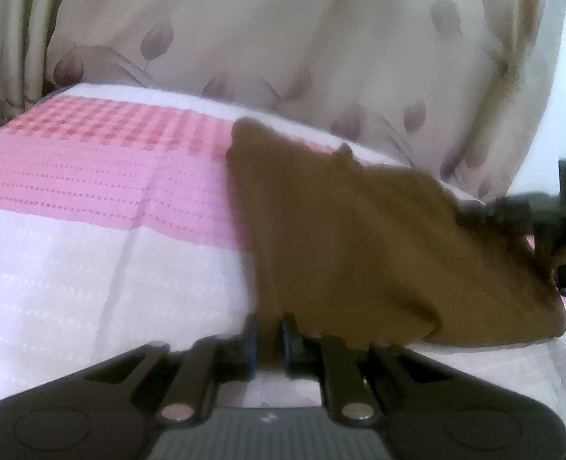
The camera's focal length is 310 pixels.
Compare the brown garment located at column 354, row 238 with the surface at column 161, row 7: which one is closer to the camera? The brown garment located at column 354, row 238.
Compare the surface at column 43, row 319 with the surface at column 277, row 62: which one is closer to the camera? The surface at column 43, row 319.
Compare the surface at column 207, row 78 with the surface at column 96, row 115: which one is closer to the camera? The surface at column 96, row 115.
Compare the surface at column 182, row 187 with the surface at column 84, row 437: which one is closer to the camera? The surface at column 84, row 437.
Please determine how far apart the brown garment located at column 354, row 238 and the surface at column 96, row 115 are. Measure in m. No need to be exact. 0.35 m.
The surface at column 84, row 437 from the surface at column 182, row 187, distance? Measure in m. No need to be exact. 0.23 m.
